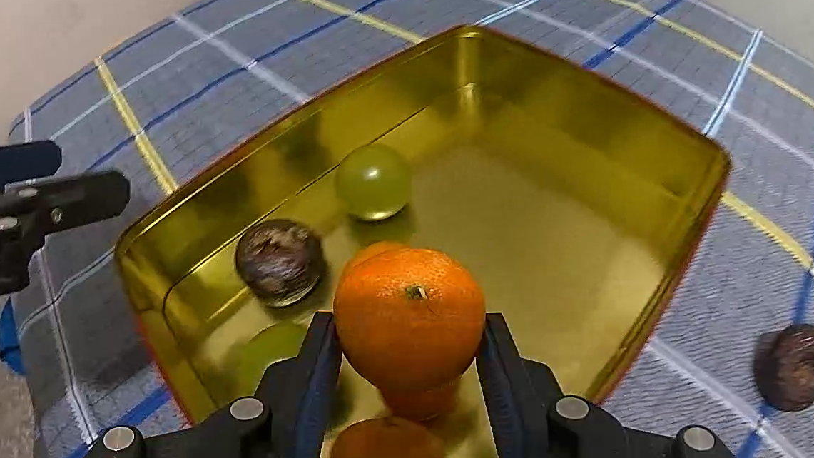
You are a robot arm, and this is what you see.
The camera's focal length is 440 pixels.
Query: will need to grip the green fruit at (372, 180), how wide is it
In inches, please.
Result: The width across the green fruit at (372, 180) works out to 1.4in.
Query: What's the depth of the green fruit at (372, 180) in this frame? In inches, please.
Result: The camera sees the green fruit at (372, 180) at a depth of 7.8in.
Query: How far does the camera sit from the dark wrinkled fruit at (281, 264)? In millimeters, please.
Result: The estimated depth of the dark wrinkled fruit at (281, 264) from the camera is 178mm.
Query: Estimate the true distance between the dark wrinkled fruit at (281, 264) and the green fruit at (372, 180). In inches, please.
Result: The distance from the dark wrinkled fruit at (281, 264) to the green fruit at (372, 180) is 2.2in.
